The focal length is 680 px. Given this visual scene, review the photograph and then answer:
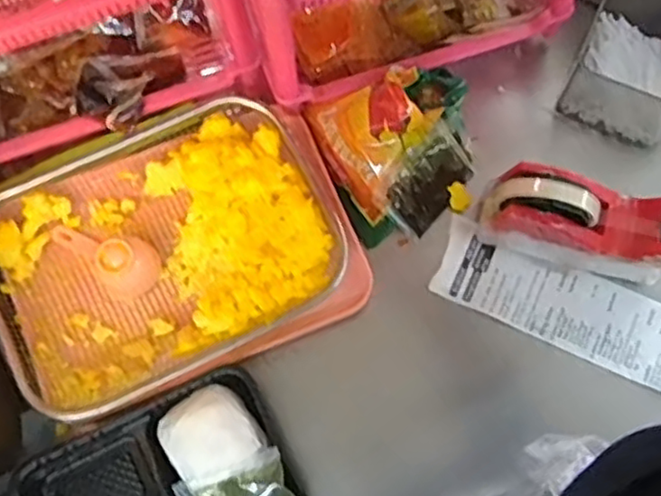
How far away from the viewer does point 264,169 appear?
0.611 metres

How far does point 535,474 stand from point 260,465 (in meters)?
0.219

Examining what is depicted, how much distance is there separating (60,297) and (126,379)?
0.102 meters

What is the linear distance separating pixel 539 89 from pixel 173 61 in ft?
1.220

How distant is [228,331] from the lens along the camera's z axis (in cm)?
57.3

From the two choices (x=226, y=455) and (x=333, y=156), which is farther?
(x=333, y=156)

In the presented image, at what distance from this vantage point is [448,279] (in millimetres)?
625

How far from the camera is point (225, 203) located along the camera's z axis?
605mm

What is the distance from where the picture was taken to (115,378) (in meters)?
0.594

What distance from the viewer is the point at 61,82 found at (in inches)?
25.68

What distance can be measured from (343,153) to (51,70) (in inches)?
11.00

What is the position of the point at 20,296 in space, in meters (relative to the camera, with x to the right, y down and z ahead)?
(-0.276, 0.044, 0.616)

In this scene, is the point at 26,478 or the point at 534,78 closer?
the point at 26,478

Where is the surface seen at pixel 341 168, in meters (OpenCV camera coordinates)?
(0.011, -0.073, 0.643)

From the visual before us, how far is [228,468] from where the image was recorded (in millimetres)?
542

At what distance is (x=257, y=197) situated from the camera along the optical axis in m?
0.605

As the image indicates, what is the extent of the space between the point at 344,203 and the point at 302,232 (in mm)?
70

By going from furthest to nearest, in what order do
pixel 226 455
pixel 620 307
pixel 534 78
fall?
1. pixel 534 78
2. pixel 620 307
3. pixel 226 455

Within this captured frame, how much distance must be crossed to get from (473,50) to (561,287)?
24.1 cm

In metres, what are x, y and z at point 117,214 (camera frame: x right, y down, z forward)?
(-0.197, -0.030, 0.646)

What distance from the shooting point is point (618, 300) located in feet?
2.036

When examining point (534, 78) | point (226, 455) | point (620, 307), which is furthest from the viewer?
point (534, 78)
